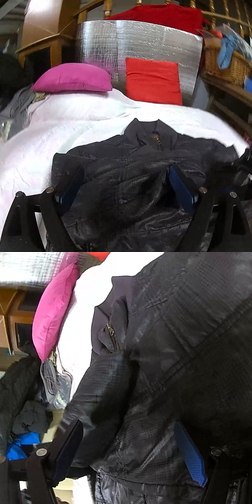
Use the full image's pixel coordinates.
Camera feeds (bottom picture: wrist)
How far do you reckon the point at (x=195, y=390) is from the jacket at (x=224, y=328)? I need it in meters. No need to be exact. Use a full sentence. A straight line from the point at (x=195, y=390) to the jacket at (x=224, y=328) would be 0.05m long.
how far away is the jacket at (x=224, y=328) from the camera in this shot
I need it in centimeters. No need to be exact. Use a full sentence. The jacket at (x=224, y=328) is at a depth of 8cm.
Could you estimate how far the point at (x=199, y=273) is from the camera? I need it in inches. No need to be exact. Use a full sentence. The point at (x=199, y=273) is at a depth of 3in.
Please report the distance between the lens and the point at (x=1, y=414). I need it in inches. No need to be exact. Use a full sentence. Along the camera's viewing axis, the point at (x=1, y=414) is 23in out.
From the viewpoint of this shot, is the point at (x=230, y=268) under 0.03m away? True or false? false
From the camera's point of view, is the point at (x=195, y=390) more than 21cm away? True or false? false
